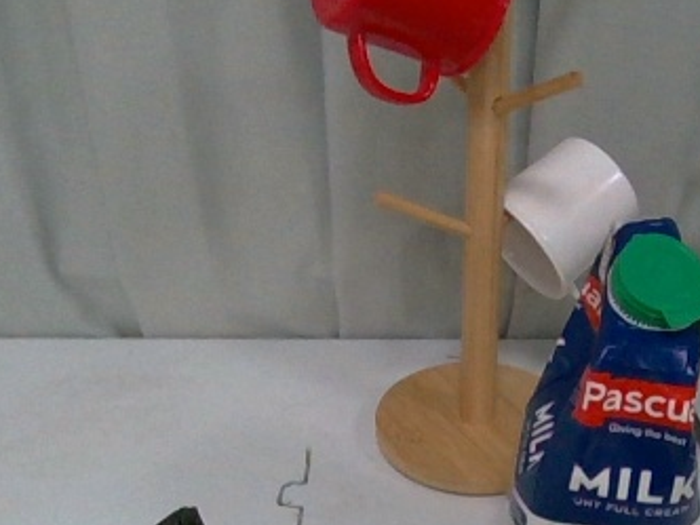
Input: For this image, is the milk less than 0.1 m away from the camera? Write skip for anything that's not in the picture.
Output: No
